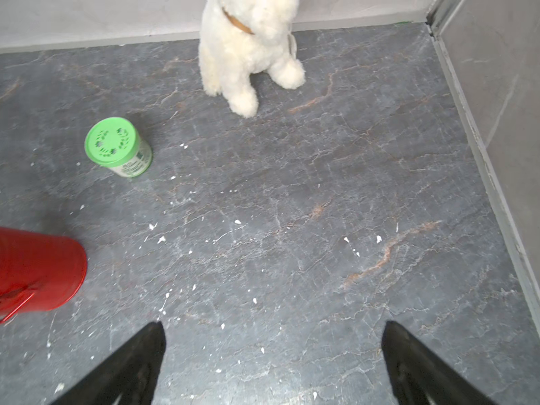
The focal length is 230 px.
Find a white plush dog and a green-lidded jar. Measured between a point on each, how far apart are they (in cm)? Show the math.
White plush dog: pixel (247, 44), depth ≈ 28.7 cm
Green-lidded jar: pixel (116, 148), depth ≈ 30.8 cm
Offset across the image ≈ 21.5 cm
Depth offset = 30.8 − 28.7 = 2.1 cm
Straight-line distance = √(offset across the image² + depth offset²) = √(21.5² + 2.1²) = 21.6 cm
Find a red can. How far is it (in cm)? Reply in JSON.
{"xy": [35, 273], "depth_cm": 24.3}
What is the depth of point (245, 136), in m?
0.37
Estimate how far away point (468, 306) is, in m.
0.31
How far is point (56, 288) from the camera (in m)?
0.27
